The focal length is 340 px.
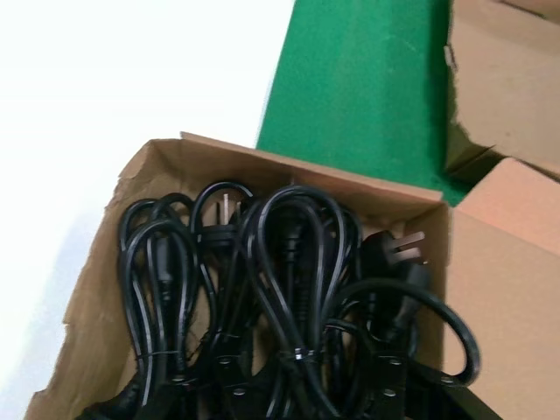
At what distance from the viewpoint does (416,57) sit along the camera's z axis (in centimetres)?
34.0

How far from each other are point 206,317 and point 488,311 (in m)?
0.187

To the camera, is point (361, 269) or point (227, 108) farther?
point (227, 108)

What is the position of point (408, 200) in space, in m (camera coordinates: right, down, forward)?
(0.086, -0.008, 0.232)

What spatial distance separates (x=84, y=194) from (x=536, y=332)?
0.335 metres

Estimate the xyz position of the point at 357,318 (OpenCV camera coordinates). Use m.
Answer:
(0.049, 0.069, 0.224)

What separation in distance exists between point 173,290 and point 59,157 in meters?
0.140

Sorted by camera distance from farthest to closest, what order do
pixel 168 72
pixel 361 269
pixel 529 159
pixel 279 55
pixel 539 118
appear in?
pixel 539 118
pixel 279 55
pixel 168 72
pixel 529 159
pixel 361 269

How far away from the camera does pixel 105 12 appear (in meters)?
0.297

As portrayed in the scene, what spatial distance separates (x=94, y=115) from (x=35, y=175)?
62mm

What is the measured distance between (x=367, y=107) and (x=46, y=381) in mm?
316

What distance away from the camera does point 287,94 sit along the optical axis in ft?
0.980

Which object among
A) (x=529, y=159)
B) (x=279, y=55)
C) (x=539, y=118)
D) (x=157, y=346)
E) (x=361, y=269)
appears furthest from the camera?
(x=539, y=118)

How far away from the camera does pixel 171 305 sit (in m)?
0.203

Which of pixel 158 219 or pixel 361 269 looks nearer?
pixel 158 219

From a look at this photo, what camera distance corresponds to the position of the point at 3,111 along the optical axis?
0.255 metres

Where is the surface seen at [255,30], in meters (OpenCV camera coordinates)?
(-0.024, -0.169, 0.317)

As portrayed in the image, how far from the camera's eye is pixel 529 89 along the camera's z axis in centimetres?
35.2

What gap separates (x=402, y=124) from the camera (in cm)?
31.1

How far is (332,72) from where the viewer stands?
31.5 cm

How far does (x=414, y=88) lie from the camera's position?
1.072ft

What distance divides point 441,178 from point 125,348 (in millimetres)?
280

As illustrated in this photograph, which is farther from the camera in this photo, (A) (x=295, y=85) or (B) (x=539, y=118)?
(B) (x=539, y=118)
